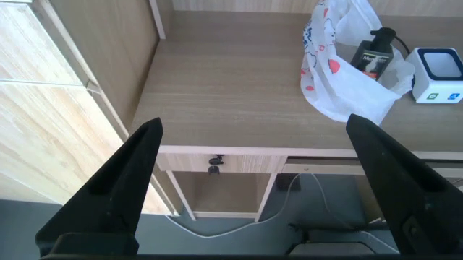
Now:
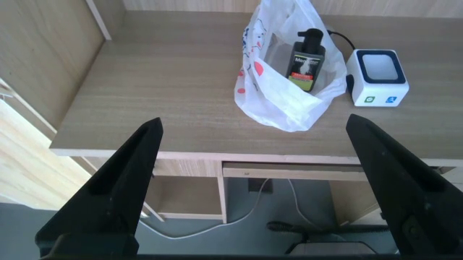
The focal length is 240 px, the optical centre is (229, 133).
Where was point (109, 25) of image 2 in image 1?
[164, 24]
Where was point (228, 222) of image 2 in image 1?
[259, 221]
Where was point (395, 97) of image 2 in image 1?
[458, 94]
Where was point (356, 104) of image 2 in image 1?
[418, 101]
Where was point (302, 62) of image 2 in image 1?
[370, 60]
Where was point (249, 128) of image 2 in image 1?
[318, 125]
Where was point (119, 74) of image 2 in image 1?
[180, 72]
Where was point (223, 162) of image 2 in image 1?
[288, 158]
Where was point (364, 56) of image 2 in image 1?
[425, 54]
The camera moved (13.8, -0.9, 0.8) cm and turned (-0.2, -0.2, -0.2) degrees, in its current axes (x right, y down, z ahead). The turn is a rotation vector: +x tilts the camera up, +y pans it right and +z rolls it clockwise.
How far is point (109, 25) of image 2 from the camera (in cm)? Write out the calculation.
Same point in image 1: (164, 24)
Lens distortion: small
Without the rotation = (164, 24) rotated by (0.2, 0.2, 0.2) degrees = (165, 23)
Disparity in x = 165 - 109 = 56 px
Pixels from centre = 165 - 229 = -64 px
Depth = (focal length * move right - pixels from centre * move ahead) / disparity = (240 * 13.8 - (-64) * 0.8) / 56 = (3312 - (-51.2)) / 56 = 3363.2 / 56 = 60.1 cm
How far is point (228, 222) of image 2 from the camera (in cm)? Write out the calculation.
Same point in image 1: (259, 221)
Lens distortion: small
Without the rotation = (259, 221) rotated by (0.2, 0.2, 0.2) degrees = (260, 220)
Disparity in x = 260 - 228 = 32 px
Pixels from centre = 260 - 229 = 31 px
Depth = (focal length * move right - pixels from centre * move ahead) / disparity = (240 * 13.8 - 31 * 0.8) / 32 = (3312 - 24.8) / 32 = 3287.2 / 32 = 102.7 cm
